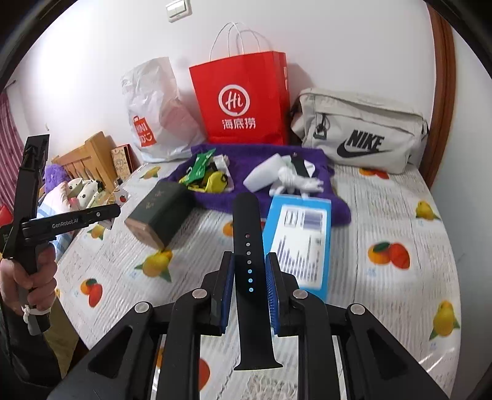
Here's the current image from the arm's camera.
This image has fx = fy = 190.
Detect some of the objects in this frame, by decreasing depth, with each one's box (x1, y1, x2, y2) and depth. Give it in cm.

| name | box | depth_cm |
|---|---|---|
| purple towel | [165, 144, 351, 226] | 49.0 |
| white plastic bag | [122, 57, 204, 162] | 44.9 |
| red paper bag | [190, 51, 290, 145] | 40.7 |
| green snack packet | [179, 149, 216, 186] | 38.9 |
| white Nike bag | [291, 88, 428, 174] | 34.5 |
| dark green box | [125, 180, 195, 250] | 28.5 |
| blue and white box | [263, 195, 331, 302] | 23.4 |

